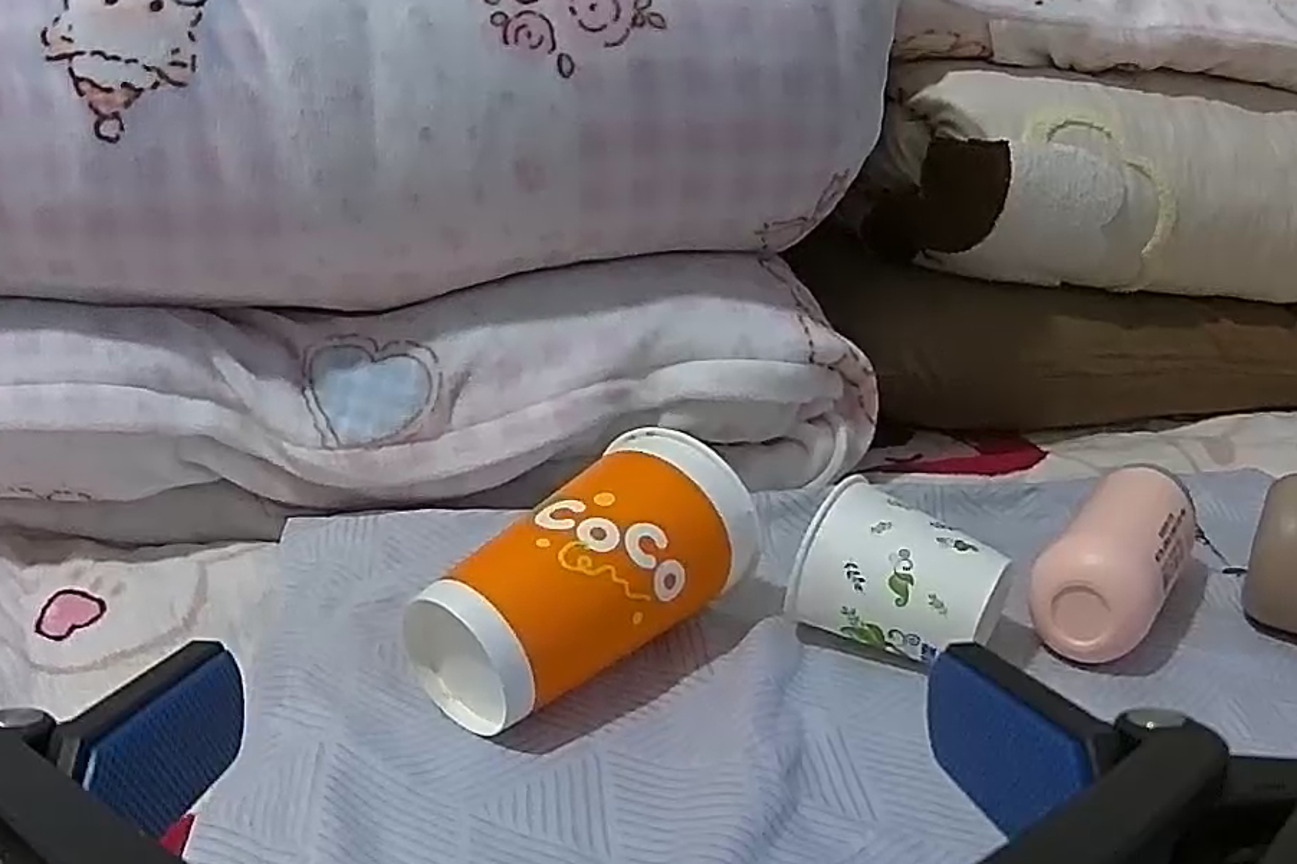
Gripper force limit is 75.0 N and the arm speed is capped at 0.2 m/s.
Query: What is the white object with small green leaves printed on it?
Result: It is a small paper cup.
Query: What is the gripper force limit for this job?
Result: The gripper force limit is 75.0 N.
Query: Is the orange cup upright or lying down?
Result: Lying on its side.
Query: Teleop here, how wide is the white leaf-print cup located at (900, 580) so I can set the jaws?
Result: About 5.9 cm.
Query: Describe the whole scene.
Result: Two cups and a smooth pink container lie on a pale patterned cloth, with part of a brownish object at the right edge. Folded bedding is stacked behind them, and two blue gripper pads reach in from the bottom of the view.
